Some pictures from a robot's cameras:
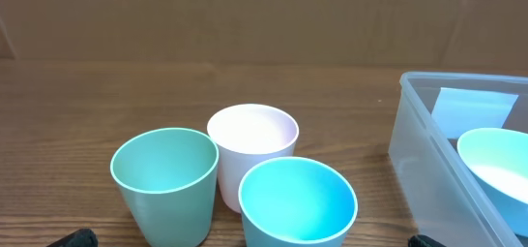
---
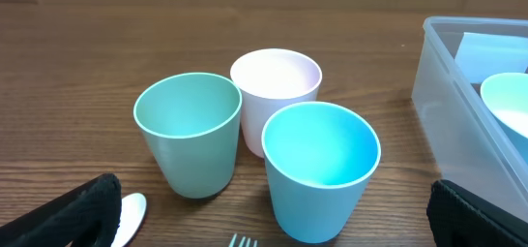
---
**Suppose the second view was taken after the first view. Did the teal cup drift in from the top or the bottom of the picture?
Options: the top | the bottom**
the bottom

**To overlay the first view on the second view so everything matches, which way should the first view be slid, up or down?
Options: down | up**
up

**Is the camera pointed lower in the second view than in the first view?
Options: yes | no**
yes

